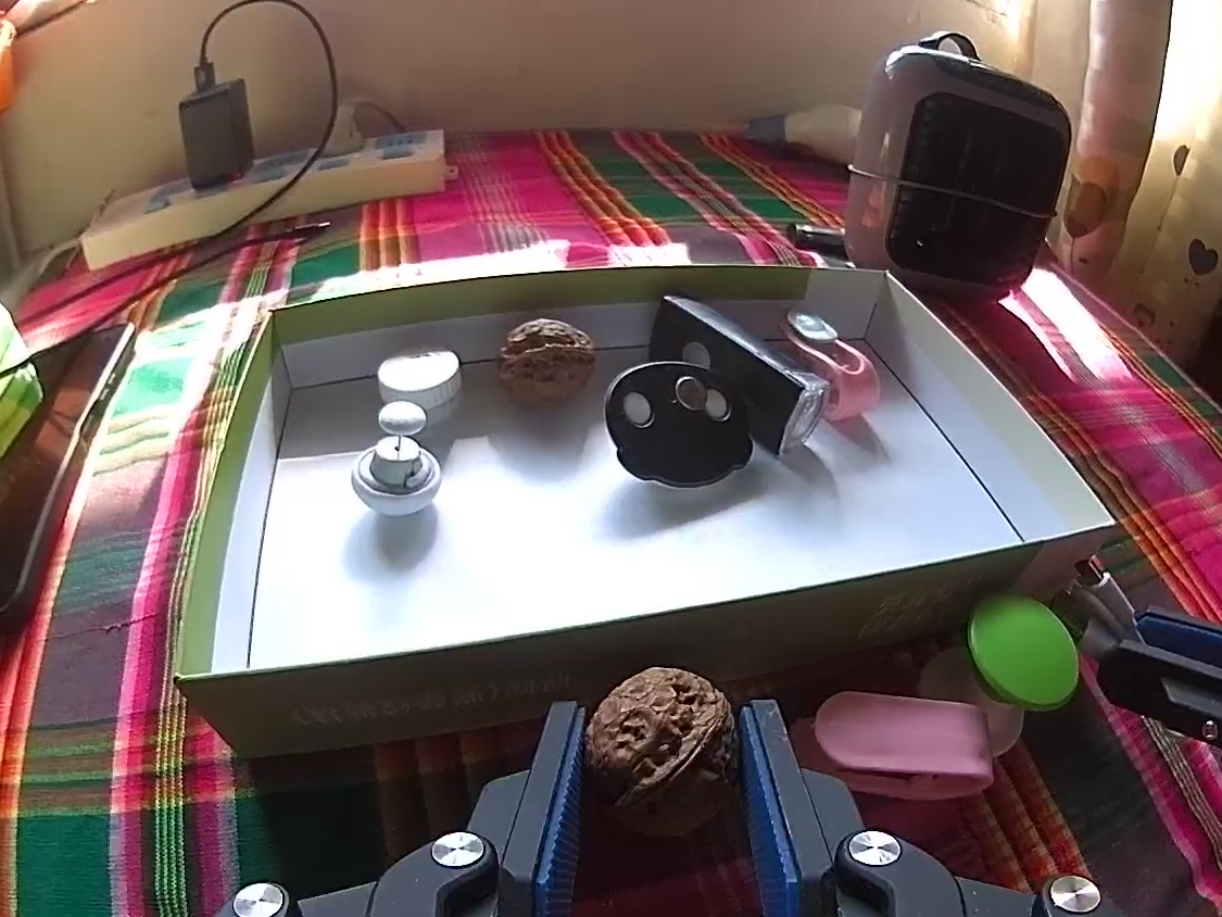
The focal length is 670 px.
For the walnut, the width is 3 centimetres.
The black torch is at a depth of 21 centimetres.
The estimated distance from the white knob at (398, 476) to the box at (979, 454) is 20 centimetres.
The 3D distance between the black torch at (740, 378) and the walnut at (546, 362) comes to 6 centimetres.
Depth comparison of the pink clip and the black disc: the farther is the pink clip.
